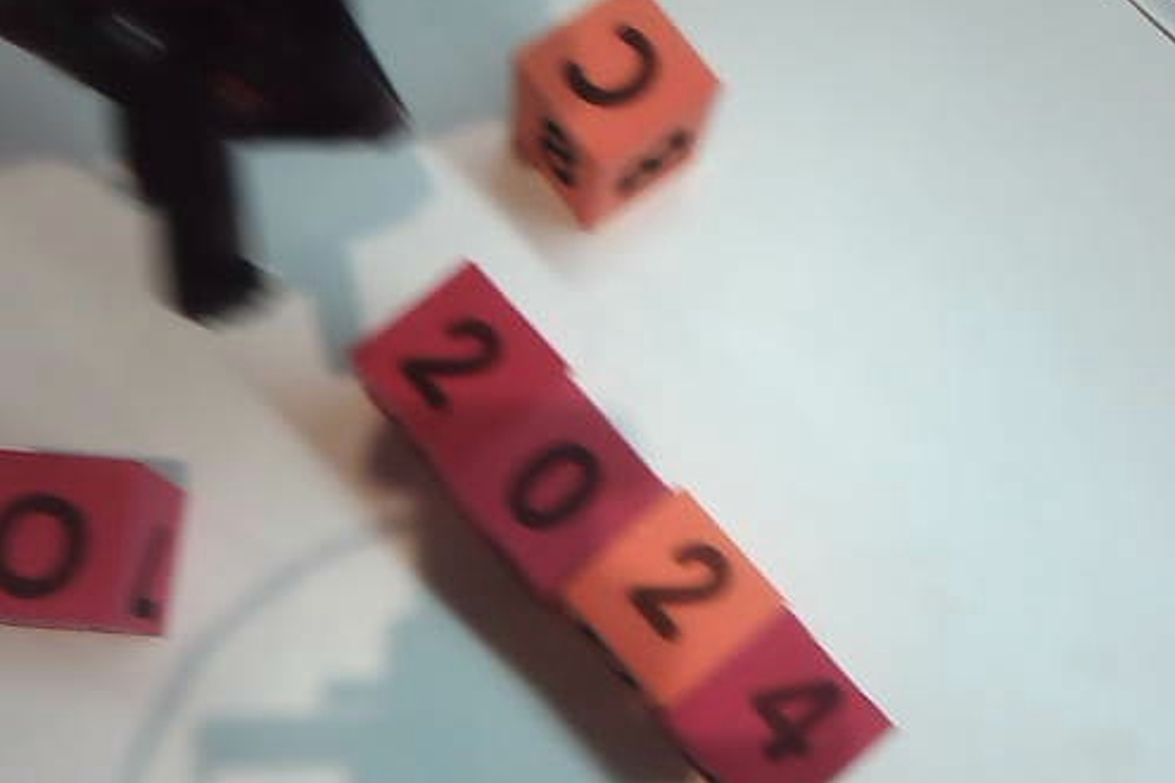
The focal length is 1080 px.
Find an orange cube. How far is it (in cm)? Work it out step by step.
Position in the image: (618, 93)
Endpoints: (529, 162), (685, 41)
Span in pixels = √((685 − 529)² + (162 − 41)²) = 197 px
Physical span ≈ 7.0 cm
Depth = focal length × physical span / span in pixels = 1080 × 7.0 / 197 = 38.4 cm
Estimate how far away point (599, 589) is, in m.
0.33
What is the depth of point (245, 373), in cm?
38.4
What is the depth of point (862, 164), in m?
0.41
